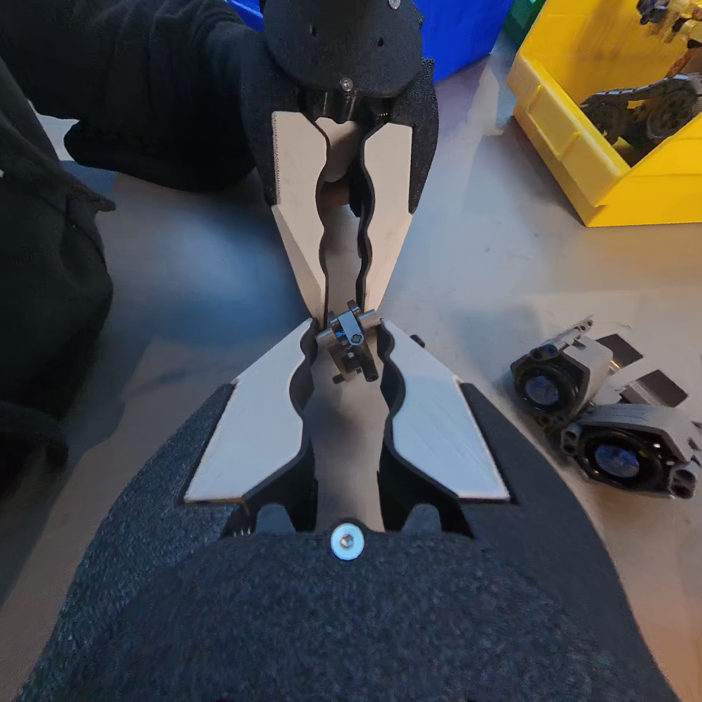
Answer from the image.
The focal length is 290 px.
Operator: What's the as-the-crow-flies distance from the point at <539, 438> to the point at <687, 525>? In m, please. Number only.
Robot: 0.081
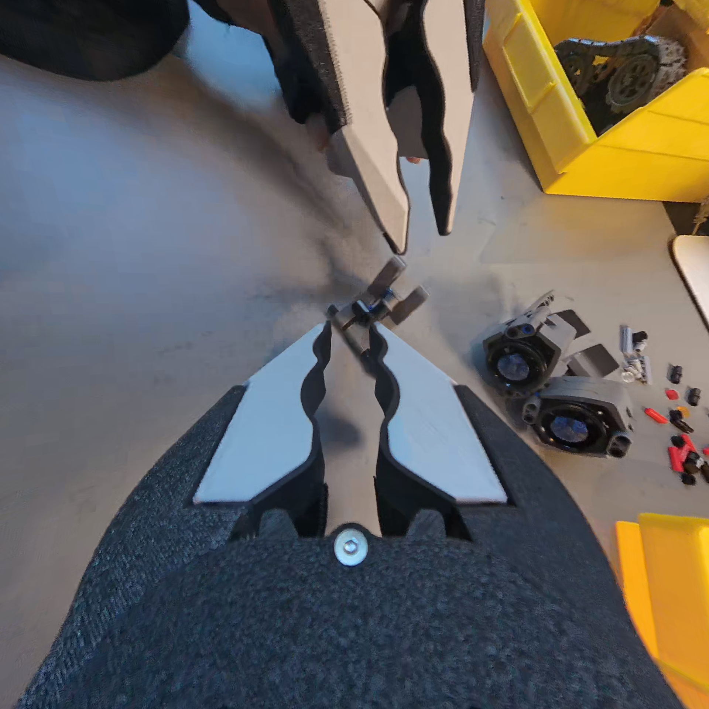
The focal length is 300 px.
Operator: What's the as-the-crow-flies distance from the point at <374, 124> to the point at <173, 488>? In m, please. Number only.
Robot: 0.152
